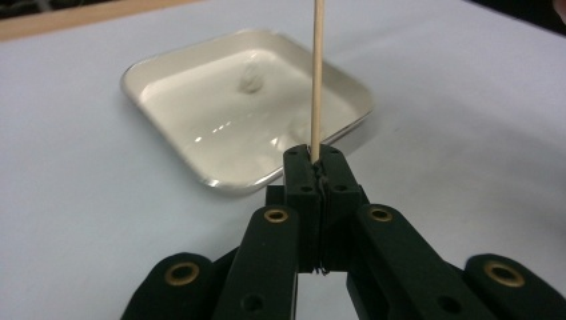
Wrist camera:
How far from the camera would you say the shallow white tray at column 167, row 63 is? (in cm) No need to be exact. 24 cm from the camera.
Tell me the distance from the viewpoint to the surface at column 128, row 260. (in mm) Somewhere near 144 mm.
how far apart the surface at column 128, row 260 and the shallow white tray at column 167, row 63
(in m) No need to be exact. ~0.16 m
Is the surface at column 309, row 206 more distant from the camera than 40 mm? Yep
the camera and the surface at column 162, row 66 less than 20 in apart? Yep
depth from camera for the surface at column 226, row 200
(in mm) Approximately 172 mm.
